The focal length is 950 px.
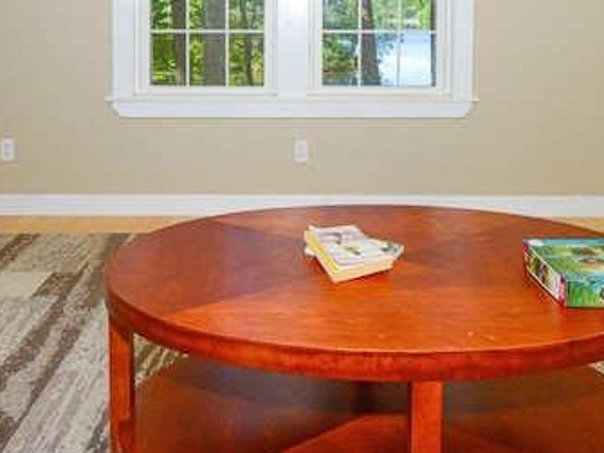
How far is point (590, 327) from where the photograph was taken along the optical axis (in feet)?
4.99

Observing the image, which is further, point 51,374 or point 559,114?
point 559,114

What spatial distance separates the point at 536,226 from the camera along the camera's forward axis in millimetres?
2353

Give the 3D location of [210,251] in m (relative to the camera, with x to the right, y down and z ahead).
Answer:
(-0.20, 0.05, 2.09)

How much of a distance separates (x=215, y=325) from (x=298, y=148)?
11.7 feet

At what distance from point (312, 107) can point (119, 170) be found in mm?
1084

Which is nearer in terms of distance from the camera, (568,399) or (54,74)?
(568,399)

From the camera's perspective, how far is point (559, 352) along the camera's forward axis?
1450 millimetres

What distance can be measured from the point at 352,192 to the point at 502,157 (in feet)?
2.70

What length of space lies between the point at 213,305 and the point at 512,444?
2.02ft

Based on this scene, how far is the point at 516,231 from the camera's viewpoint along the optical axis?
2.29m

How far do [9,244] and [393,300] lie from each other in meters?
3.01

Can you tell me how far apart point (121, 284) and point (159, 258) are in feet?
0.72

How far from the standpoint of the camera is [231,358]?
58.6 inches

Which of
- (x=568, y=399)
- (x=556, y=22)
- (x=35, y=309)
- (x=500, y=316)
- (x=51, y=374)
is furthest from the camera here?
(x=556, y=22)

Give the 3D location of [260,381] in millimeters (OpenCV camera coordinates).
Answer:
(-90, 338, 2089)

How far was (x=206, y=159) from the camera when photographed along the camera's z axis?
5086 millimetres

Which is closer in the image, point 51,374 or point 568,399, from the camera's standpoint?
point 568,399

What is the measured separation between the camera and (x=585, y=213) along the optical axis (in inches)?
198

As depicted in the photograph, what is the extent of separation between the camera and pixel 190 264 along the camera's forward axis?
1976 mm

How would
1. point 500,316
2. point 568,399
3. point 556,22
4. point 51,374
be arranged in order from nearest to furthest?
point 500,316 < point 568,399 < point 51,374 < point 556,22

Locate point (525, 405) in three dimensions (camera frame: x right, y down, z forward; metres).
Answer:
(0.46, 0.37, 1.93)

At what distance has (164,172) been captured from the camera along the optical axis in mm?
5103
